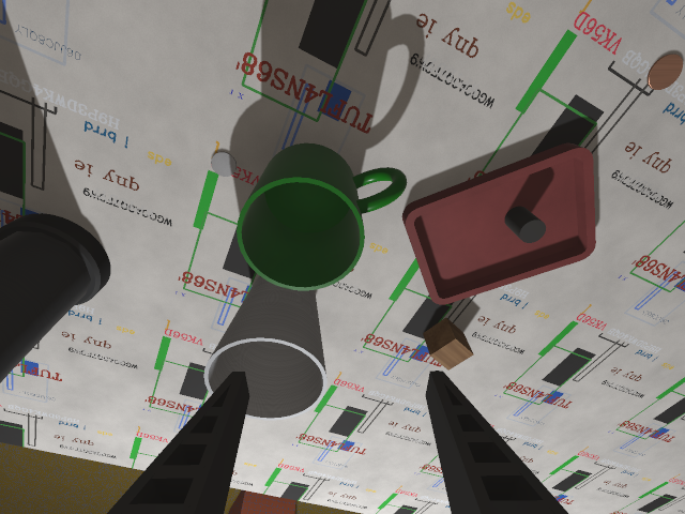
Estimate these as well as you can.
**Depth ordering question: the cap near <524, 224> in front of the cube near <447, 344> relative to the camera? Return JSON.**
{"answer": true}

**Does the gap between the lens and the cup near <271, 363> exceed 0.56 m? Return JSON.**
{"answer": false}

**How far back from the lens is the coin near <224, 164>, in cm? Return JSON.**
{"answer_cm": 28.1}

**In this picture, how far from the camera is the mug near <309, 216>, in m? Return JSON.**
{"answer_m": 0.304}

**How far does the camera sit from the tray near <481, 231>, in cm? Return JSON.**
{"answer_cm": 31.8}

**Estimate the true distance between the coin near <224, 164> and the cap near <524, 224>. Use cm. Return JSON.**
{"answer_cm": 25.2}

